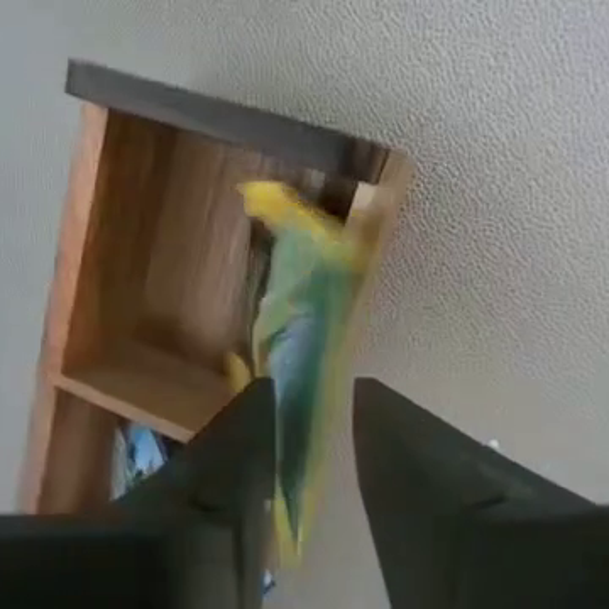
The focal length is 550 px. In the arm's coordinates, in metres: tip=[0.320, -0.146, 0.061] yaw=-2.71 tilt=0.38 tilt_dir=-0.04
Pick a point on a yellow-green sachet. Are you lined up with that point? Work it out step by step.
Yellow-green sachet: pixel (305, 339)
Going straight down, the gripper lands at: (342, 367)
Offset right in the image ≈ -0.009 m
Offset up in the image ≈ 0.007 m
Image right, in the arm's axes = (cos(yaw), sin(yaw)) = (cos(-2.71), sin(-2.71)) = (-0.908, -0.418)
Image up, in the arm's axes = (-sin(yaw), cos(yaw)) = (0.418, -0.908)
Move = offset right · image right + offset up · image up = -0.009 · (-0.908, -0.418) + 0.007 · (0.418, -0.908) = (0.011, -0.003) m
Target = tip + move = (0.320, -0.146) + (0.011, -0.003) = (0.331, -0.149) m
Distance to move = √(0.011² + (-0.003)²) = 0.011 m
Lined up (within 0.02 m)? 0.011 < 0.02, so yes
